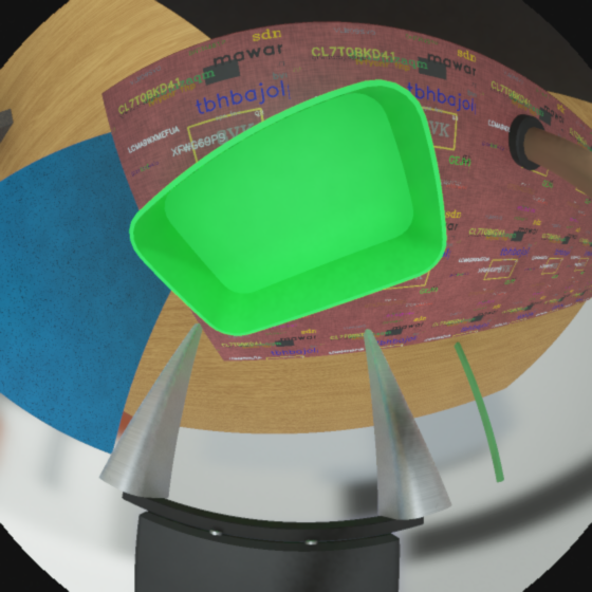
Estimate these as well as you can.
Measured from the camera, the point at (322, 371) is 202.7 cm away.
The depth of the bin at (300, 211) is 28.1 cm.
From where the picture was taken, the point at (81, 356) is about 35.8 cm away.
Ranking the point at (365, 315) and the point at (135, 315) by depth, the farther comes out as the point at (135, 315).
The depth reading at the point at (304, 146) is 22.2 cm.
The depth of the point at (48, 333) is 27.1 cm.
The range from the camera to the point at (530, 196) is 22.7 cm.
